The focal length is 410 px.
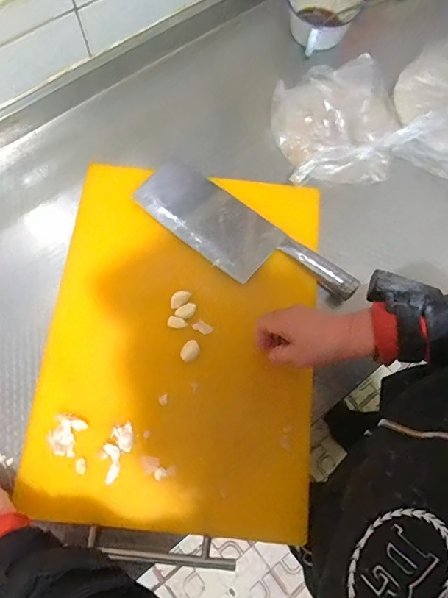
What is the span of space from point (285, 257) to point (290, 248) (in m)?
0.015

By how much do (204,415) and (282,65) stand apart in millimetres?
610

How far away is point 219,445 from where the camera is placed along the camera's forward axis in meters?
0.496

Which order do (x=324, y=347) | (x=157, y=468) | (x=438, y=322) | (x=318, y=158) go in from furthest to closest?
(x=318, y=158), (x=157, y=468), (x=324, y=347), (x=438, y=322)

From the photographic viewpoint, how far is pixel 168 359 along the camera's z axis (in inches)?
20.40

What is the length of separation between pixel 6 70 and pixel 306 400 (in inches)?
22.72

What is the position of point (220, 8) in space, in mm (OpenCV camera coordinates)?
(-6, -488, 695)

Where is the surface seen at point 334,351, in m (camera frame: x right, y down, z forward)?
(0.111, 0.053, 0.415)

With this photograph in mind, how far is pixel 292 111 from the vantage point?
60.4 centimetres

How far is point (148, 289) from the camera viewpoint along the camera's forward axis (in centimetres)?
54.3

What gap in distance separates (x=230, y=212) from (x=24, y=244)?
12.76 inches

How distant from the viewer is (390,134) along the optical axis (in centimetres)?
61.5

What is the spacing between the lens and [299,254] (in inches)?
21.85

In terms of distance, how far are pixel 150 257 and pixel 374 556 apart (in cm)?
43.0

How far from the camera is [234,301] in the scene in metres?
0.540

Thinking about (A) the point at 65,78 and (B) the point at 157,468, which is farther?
(A) the point at 65,78

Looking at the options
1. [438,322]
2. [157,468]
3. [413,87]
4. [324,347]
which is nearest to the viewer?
[438,322]

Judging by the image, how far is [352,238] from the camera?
58.5 cm

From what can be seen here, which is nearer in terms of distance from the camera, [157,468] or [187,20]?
[157,468]

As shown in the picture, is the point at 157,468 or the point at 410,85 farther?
the point at 410,85

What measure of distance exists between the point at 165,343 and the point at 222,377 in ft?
0.277

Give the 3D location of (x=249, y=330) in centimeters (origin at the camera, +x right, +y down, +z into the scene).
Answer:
(3.2, 4.1, 52.8)

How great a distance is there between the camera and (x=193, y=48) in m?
0.667
